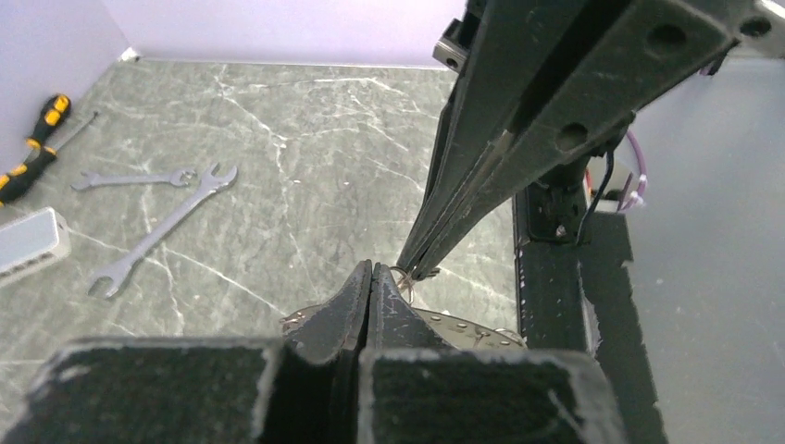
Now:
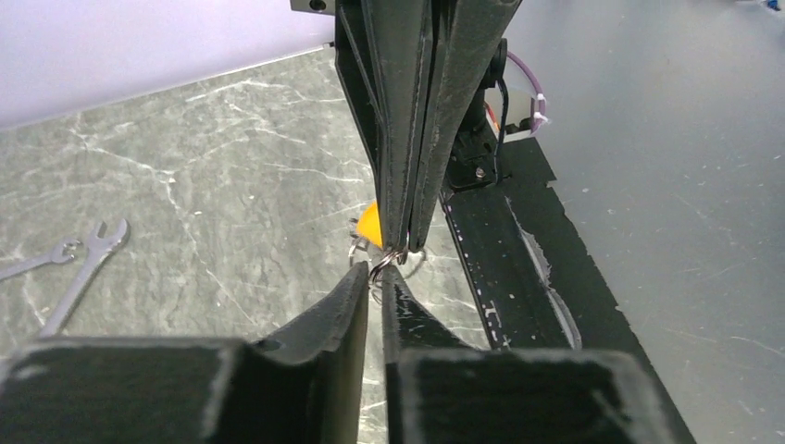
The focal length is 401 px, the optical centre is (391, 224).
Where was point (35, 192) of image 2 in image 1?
[173, 120]
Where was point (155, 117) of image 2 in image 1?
[285, 87]
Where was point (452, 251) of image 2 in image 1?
[511, 293]
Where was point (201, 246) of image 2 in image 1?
[291, 211]
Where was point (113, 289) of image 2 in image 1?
[210, 222]
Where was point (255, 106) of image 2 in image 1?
[373, 104]
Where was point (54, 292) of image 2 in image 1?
[164, 208]
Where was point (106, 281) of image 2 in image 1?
[206, 213]
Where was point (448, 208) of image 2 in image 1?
[519, 253]
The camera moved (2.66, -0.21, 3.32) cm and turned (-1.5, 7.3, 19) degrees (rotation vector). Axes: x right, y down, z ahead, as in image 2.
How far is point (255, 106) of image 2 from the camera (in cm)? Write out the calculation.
Match in image 1: (373, 104)
Lens distortion: small
Corrected for the turn = (373, 104) rotated by (1.5, -7.3, -19) degrees = (281, 111)
Shift in x = 281 - 255 = 26 px
Pixels from centre = 281 - 391 = -110 px
Depth = (focal length · move right - pixels from centre · move ahead) / shift = (401 · 2.66 - (-110) · 3.32) / 26 = (1066.66 - (-365.2)) / 26 = 1431.86 / 26 = 55.1 cm
